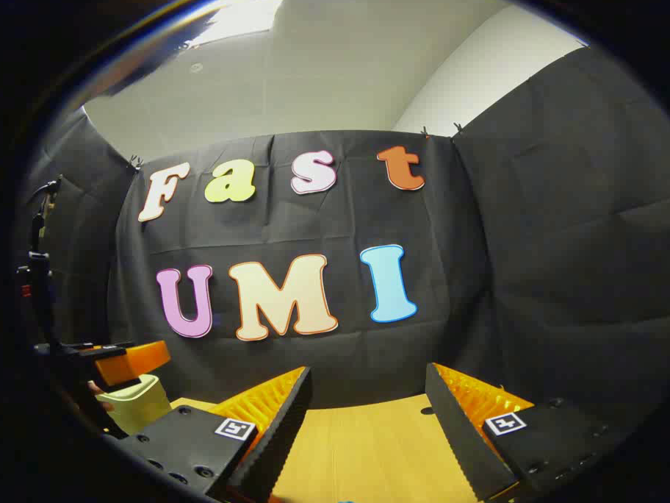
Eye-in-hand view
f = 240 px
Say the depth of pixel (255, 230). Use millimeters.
817 mm
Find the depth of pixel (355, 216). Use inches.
33.0 in
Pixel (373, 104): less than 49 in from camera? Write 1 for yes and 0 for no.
0
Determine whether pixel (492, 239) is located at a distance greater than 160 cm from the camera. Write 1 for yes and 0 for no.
0
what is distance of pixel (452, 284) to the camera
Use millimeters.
758 mm
